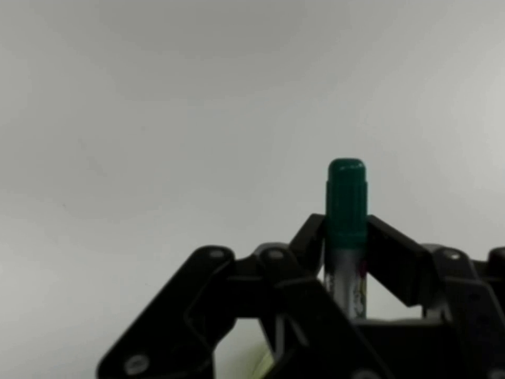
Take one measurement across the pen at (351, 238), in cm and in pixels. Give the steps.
Real size ~ 1.6 cm
Edge pixels: (326, 238), (367, 239)
Apparent size = sqrt((367 - 326)**2 + (239 - 238)**2) = 41 px
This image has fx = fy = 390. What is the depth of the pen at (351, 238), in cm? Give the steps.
Depth = focal length * real size / apparent size = 390 * 1.6 / 41 = 15.2 cm
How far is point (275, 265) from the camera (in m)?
0.12
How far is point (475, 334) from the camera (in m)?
0.08
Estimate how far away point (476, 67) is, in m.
0.35
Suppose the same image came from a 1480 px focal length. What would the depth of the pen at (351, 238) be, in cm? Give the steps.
Depth = focal length * real size / apparent size = 1480 * 1.6 / 41 = 57.8 cm
